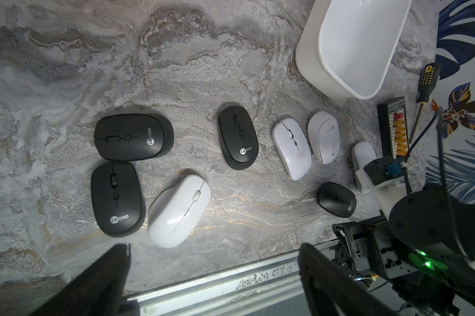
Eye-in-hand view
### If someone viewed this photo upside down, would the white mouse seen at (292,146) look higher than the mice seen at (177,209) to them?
No

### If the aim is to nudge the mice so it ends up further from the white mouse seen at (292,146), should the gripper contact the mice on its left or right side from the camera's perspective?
Right

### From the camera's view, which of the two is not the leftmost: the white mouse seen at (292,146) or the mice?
The white mouse

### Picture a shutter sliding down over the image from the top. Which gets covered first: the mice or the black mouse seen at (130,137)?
The black mouse

